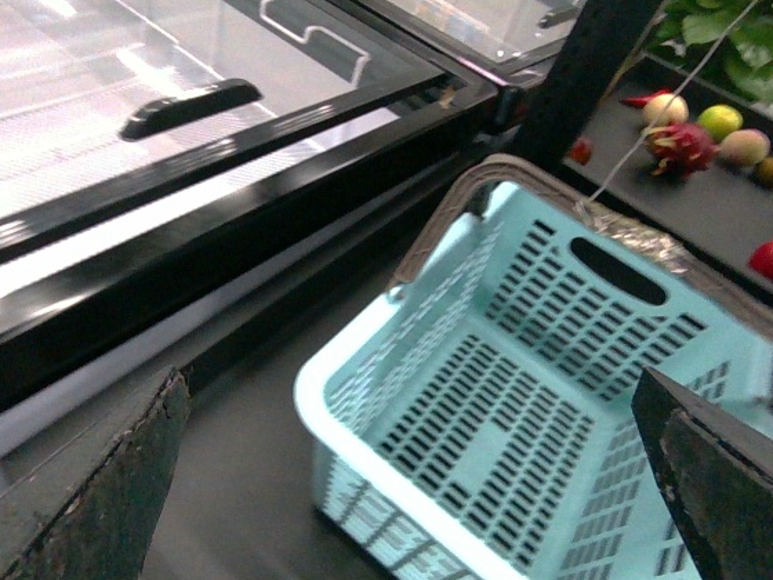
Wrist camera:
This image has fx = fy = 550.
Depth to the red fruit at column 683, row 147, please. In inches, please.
About 41.4 in
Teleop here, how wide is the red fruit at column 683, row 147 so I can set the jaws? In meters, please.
About 0.109 m
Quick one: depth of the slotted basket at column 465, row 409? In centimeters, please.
About 60.0 cm
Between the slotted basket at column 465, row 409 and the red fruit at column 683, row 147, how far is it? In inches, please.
About 31.2 in
